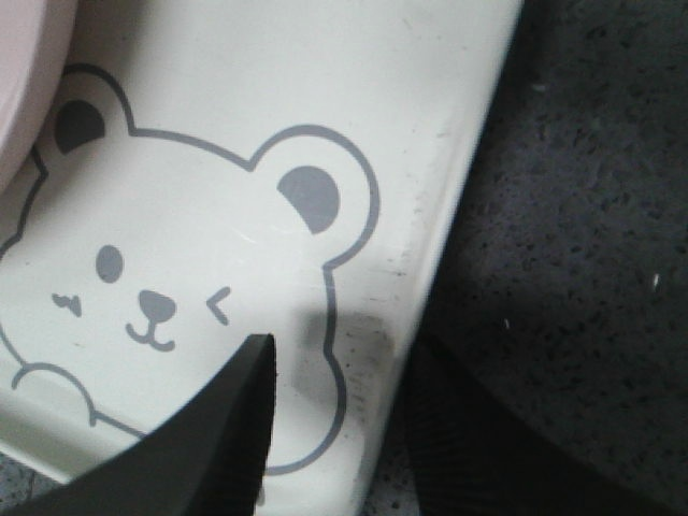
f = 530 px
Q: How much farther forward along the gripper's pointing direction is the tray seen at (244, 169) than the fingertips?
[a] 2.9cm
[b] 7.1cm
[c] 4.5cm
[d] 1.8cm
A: a
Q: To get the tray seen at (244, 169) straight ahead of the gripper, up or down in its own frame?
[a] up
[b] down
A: a
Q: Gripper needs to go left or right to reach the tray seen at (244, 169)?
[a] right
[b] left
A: b
